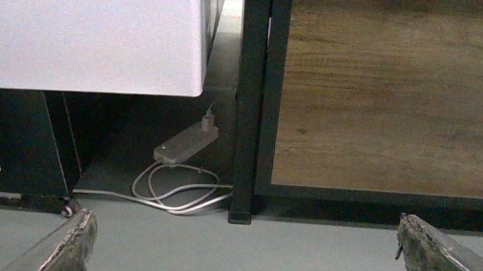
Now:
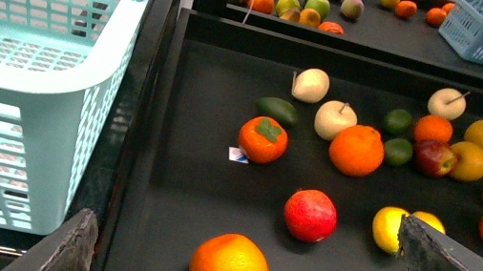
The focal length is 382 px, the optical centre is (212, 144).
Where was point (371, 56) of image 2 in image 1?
hidden
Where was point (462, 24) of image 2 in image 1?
out of view
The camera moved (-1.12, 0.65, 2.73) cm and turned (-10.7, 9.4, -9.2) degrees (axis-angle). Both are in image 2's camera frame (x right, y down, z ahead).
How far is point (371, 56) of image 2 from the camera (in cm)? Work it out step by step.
Match in image 1: hidden, so can't triangulate
Depth ~ 108.7 cm
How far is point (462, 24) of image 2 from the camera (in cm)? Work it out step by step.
Match in image 1: out of view, so can't triangulate
Depth ~ 145.5 cm
